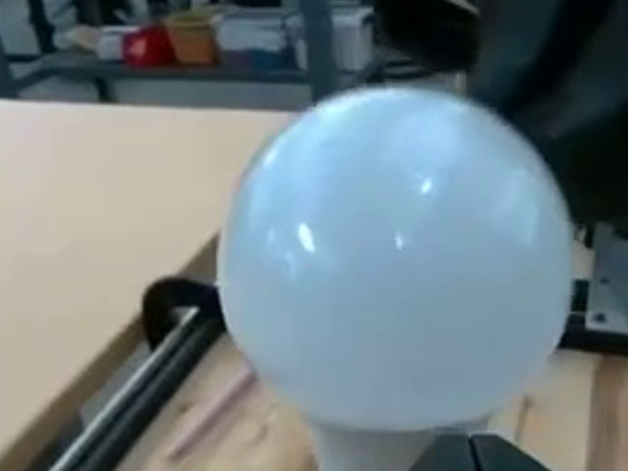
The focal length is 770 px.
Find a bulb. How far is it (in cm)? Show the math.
Pixel: (393, 255)
Edges: (277, 134), (497, 412)
Apparent size = sqrt((497 - 277)^2 + (412 - 134)^2) = 355 px
Real size ≈ 5.9 cm
Distance = focal length * real size / apparent size = 770 * 5.9 / 355 = 12.8 cm
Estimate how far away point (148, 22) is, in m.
2.616
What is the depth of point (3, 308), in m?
0.644
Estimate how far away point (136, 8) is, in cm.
288.5
